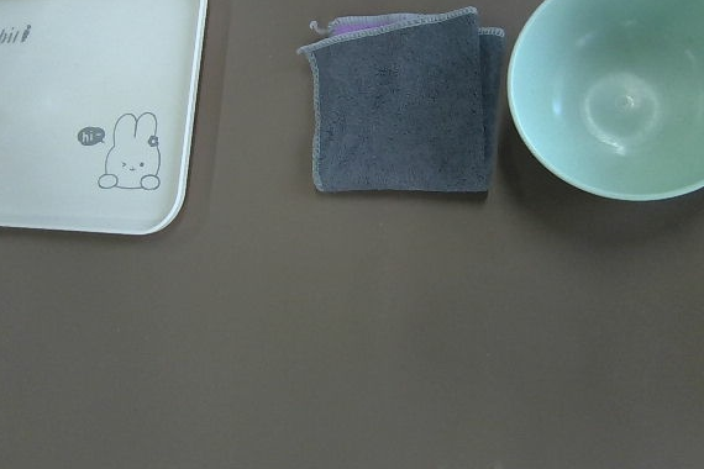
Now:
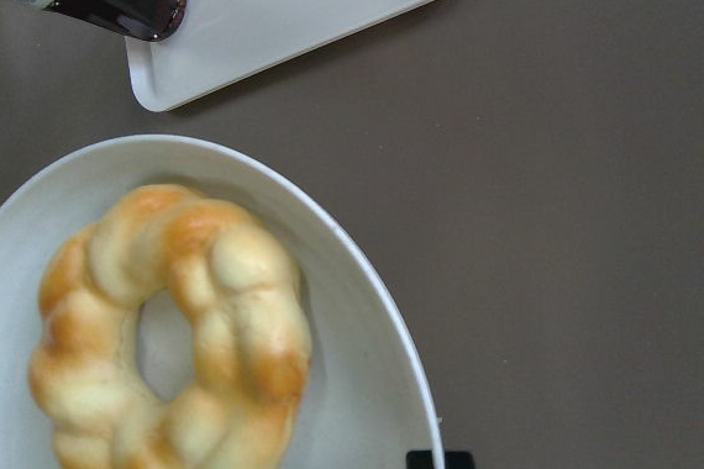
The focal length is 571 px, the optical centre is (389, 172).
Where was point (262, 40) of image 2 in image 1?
[15, 196]
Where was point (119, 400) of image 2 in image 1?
out of view
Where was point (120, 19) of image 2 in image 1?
out of view
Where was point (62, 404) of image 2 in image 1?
out of view
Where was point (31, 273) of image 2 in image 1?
out of view
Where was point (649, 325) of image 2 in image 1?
out of view
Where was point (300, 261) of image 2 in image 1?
out of view
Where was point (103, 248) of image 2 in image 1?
out of view
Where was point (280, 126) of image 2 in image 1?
[6, 276]
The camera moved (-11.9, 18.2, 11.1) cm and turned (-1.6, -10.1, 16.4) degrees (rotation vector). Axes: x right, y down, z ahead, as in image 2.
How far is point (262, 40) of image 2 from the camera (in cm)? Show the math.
Same point in image 1: (15, 196)
Lens distortion: small
Corrected for the turn = (15, 196) rotated by (1.6, 10.1, -16.4) degrees = (162, 260)
Shift in y = 260 - 40 = 220 px
Pixels from centre = 260 - 172 = 88 px
Depth = (focal length · move down - pixels from centre · move ahead) / shift = (571 · 18.2 - 88 · 11.1) / 220 = (10392.2 - 976.8) / 220 = 9415.4 / 220 = 42.8 cm
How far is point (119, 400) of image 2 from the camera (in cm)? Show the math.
Same point in image 1: out of view, so can't triangulate
Depth ≈ 18.2 cm
